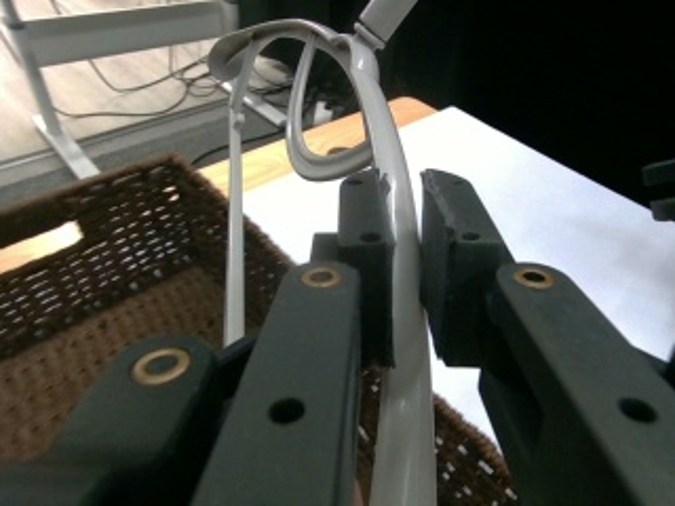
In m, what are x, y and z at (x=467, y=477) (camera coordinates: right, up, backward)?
(0.075, -0.129, -0.257)

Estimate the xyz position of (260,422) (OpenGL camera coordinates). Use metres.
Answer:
(-0.008, -0.019, -0.052)

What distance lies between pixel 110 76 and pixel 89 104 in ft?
0.80

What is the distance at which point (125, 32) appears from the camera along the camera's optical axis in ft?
5.22

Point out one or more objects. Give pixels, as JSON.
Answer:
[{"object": "pale hanger", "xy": [408, 266]}]

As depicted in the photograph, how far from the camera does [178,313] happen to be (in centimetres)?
42.2

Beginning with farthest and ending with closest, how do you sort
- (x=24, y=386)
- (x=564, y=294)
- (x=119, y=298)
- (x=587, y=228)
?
1. (x=587, y=228)
2. (x=119, y=298)
3. (x=24, y=386)
4. (x=564, y=294)

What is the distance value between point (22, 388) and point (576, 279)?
0.54 m

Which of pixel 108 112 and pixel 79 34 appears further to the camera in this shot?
pixel 108 112

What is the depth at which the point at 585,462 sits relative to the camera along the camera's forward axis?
4.9 centimetres

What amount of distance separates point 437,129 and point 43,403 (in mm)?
617

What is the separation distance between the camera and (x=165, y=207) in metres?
0.42

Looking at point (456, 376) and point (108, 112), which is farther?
point (108, 112)

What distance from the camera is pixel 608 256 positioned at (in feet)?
1.78

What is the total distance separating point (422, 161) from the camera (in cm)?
65.5

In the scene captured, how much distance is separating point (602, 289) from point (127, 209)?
0.49 metres

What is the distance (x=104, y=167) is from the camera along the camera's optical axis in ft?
5.54

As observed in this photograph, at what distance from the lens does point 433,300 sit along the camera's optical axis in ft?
0.30
